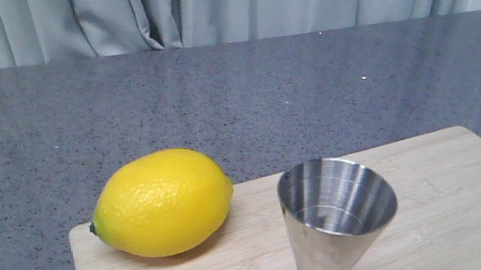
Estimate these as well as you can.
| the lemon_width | 3.0 inches |
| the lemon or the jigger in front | the jigger |
